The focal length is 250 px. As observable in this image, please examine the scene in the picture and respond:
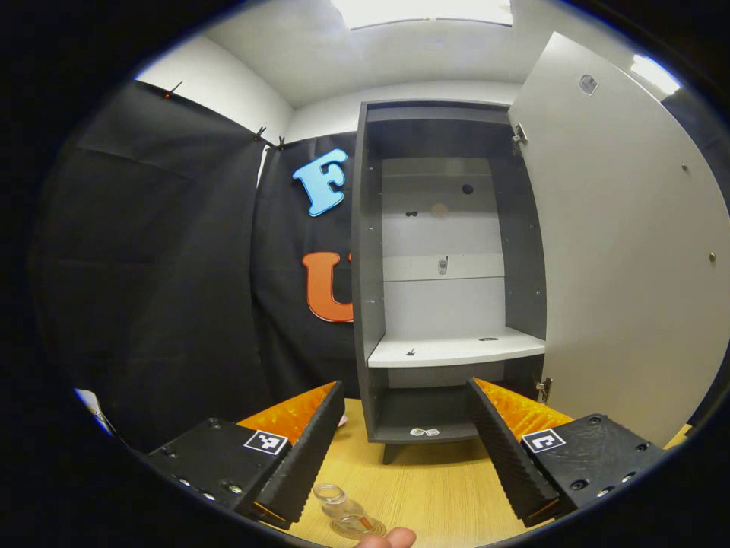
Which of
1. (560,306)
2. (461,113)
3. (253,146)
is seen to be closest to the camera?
(560,306)

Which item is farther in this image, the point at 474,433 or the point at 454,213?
the point at 454,213

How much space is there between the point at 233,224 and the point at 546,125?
1.02 metres

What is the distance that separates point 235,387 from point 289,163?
3.656 feet

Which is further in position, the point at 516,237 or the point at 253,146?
the point at 253,146

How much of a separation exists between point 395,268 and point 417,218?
0.541ft

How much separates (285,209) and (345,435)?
95.3cm

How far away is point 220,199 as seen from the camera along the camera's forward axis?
79.2cm

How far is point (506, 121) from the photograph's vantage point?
38.1 centimetres

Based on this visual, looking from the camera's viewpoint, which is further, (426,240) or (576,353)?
(426,240)

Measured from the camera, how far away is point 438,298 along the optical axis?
617 millimetres

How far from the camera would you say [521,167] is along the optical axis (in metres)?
0.40

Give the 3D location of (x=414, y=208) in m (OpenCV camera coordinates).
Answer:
(0.132, -0.204, 0.637)

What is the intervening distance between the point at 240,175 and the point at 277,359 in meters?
0.88

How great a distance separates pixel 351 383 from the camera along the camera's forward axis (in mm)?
815

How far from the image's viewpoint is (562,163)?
246 millimetres

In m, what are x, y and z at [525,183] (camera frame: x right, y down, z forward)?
(0.322, -0.217, 0.389)

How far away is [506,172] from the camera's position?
1.571ft

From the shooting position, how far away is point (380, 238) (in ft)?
2.07

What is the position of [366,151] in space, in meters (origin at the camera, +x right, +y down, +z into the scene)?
(-0.008, -0.286, 0.448)

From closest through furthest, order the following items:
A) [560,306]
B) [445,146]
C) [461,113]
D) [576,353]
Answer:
[576,353] → [560,306] → [461,113] → [445,146]

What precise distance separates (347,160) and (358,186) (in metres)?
0.64

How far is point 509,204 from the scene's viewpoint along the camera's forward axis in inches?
19.56
